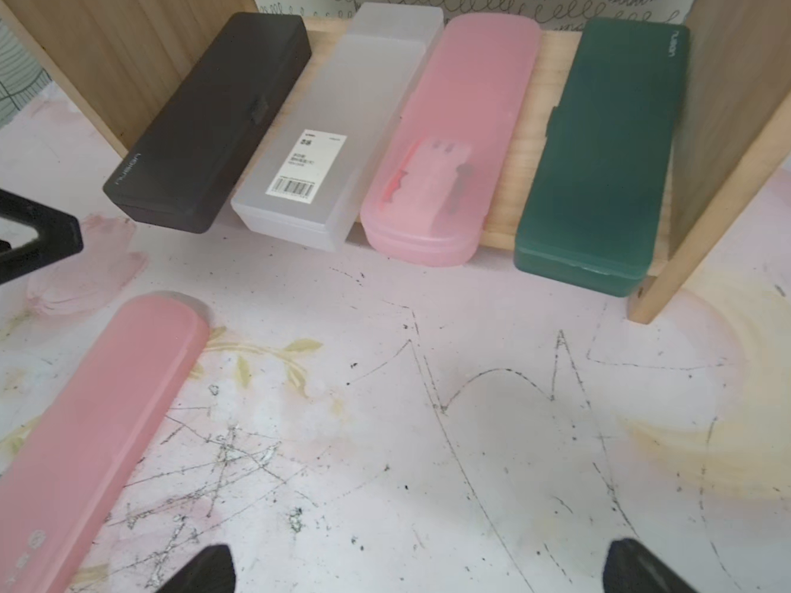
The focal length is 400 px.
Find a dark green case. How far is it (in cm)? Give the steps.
Pixel: (588, 226)
Opposite edges: (546, 133), (667, 166)
Size in the image = √((667 - 546)² + (166 - 133)²) = 125 px
True size ≈ 6.9 cm
Depth = focal length · true size / size in the image = 400 · 6.9 / 125 = 22.1 cm
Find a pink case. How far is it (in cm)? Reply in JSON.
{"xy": [3, 576], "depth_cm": 23.4}
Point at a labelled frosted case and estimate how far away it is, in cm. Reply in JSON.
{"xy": [296, 201], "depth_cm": 24.0}
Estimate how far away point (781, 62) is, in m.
0.151
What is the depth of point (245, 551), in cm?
24.4
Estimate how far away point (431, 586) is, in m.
0.226
